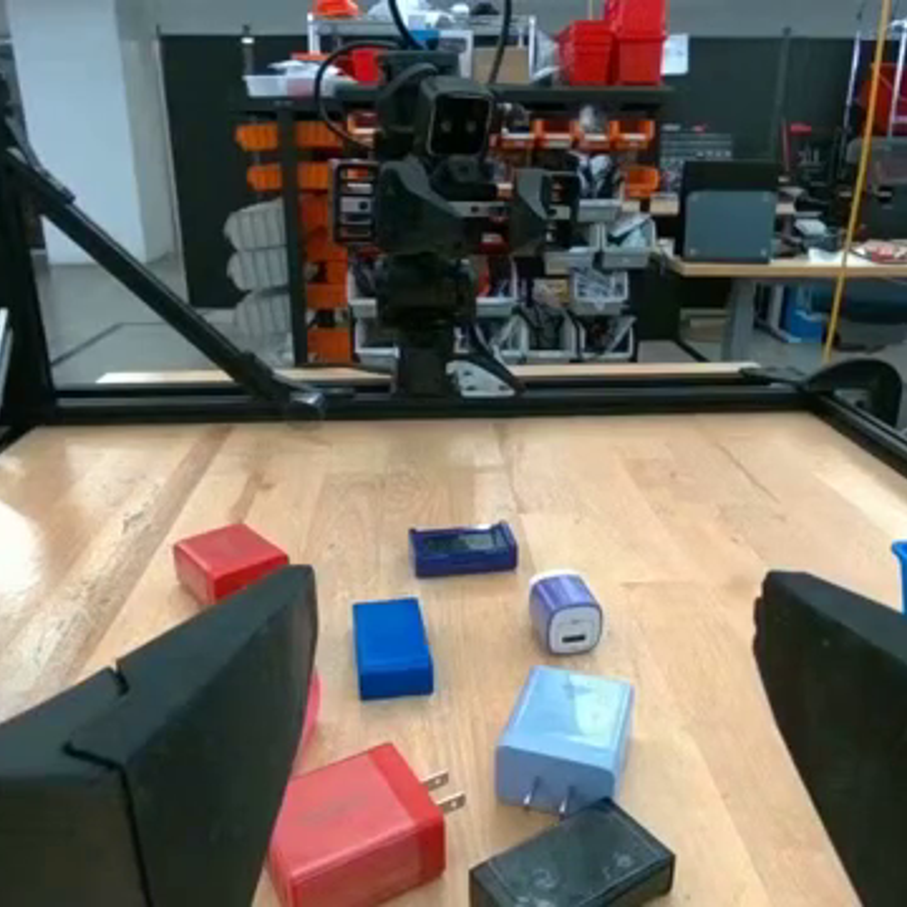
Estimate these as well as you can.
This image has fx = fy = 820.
### The blue block seen at (x=394, y=646), left of the hand or right of it?
Left

### Along the tool's pointing axis, how far past the tip is the purple cube seen at (x=563, y=613), in mm? Roughly is fine.
246 millimetres

### Is the blue block seen at (x=394, y=646) still farther away than 600 millimetres along the line the tool tip is pointing?
No

### how to center the jaws on the purple cube seen at (x=563, y=613)? left or right, up or down, how much
[mm] Roughly is fine.
42 millimetres to the right, then 154 millimetres down

### My hand camera: how far up or down to the blue block seen at (x=394, y=646) from my aim, in mm? Roughly is fine.
164 millimetres down

